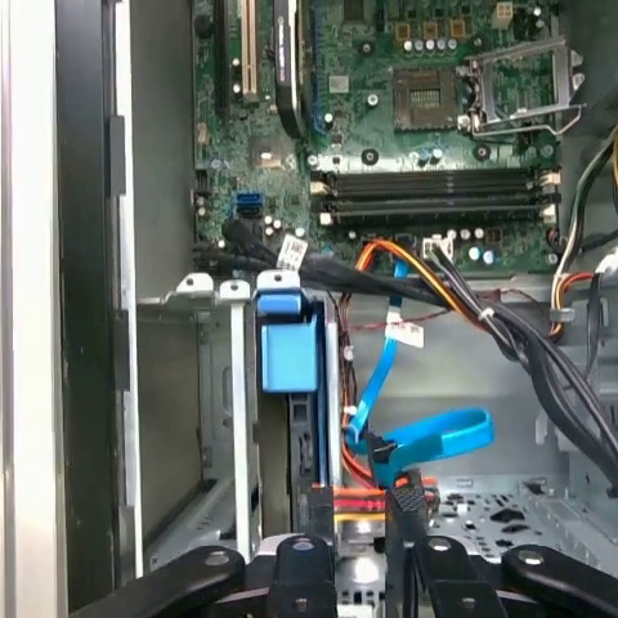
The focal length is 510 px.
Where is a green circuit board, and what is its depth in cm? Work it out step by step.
Position in the image: (362, 57)
Edges: (195, 137), (551, 137)
Size in pixels = 551 - 195 = 356 px
Real size ≈ 23.8 cm
Depth = focal length × real size / size in pixels = 510 × 23.8 / 356 = 34.1 cm
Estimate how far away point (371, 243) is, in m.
0.314
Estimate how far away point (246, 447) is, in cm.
20.8
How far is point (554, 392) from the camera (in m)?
0.240
